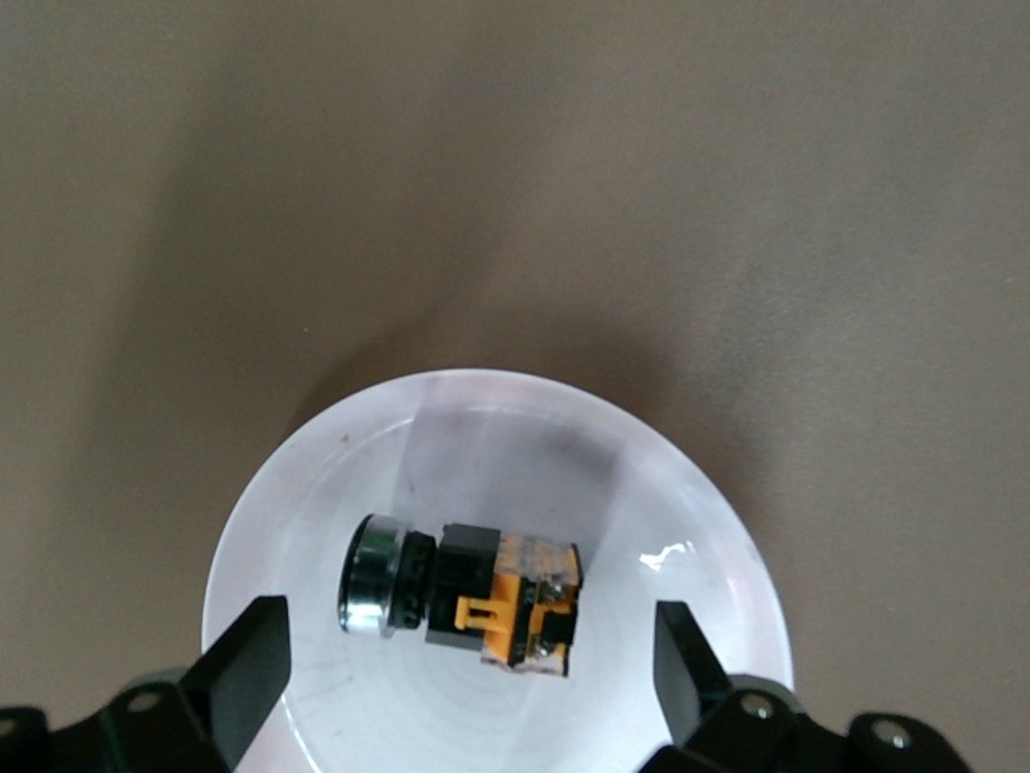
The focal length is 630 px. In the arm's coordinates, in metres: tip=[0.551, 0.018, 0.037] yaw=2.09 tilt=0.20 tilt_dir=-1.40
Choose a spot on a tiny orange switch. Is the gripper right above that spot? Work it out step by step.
Tiny orange switch: at (483, 598)
Where the gripper would land: (485, 604)
Offset right in the picture ≈ 0.000 m
Offset up in the picture ≈ 0.001 m
Picture right, in the arm's axes = (cos(yaw), sin(yaw)) = (cos(2.09), sin(2.09)) = (-0.496, 0.868)
Picture up, in the arm's axes = (-sin(yaw), cos(yaw)) = (-0.868, -0.496)
Move = offset right · picture right + offset up · picture up = 0.000 · (-0.496, 0.868) + 0.001 · (-0.868, -0.496) = (-0.001, 0.000) m
New position = tip + move = (0.551, 0.018) + (-0.001, 0.000) = (0.550, 0.018) m
Distance to move = √((-0.001)² + 0.000²) = 0.001 m
Lined up (within 0.02 m)? 0.001 < 0.02, so yes
